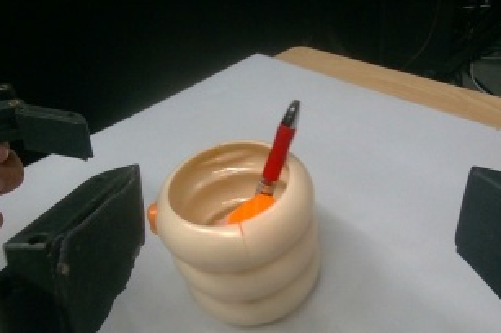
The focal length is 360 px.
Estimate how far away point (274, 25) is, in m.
1.317
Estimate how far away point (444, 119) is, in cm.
39.6
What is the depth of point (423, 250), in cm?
27.5
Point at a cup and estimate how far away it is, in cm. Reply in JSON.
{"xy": [245, 261], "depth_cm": 19.6}
